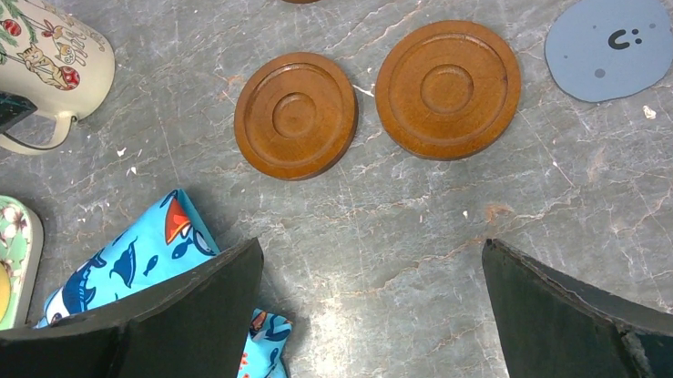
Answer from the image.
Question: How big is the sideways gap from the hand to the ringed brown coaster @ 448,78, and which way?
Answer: Approximately 5.8cm to the right.

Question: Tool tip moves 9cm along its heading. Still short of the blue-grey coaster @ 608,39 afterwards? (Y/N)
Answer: Y

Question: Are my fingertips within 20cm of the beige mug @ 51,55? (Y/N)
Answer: N

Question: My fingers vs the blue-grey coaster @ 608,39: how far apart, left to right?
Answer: Roughly 17.0cm to the right for the blue-grey coaster @ 608,39.

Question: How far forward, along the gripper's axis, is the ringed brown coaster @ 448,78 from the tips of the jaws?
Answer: Close to 18.4cm.

